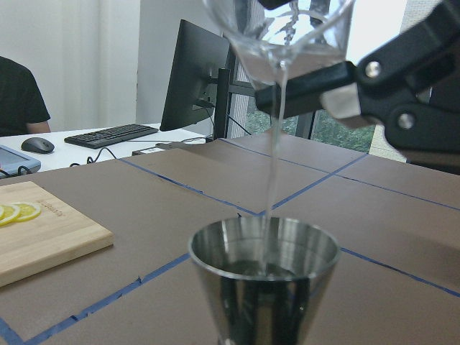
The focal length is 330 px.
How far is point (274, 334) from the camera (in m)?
0.139
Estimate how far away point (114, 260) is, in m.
0.416
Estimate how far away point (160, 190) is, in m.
0.651
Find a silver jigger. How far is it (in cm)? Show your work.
Position in the image: (261, 305)
Endpoints: (201, 281), (328, 281)
Size in pixels = 328 - 201 = 127 px
Physical size ≈ 5.4 cm
Distance = focal length × physical size / size in pixels = 330 × 5.4 / 127 = 14.0 cm
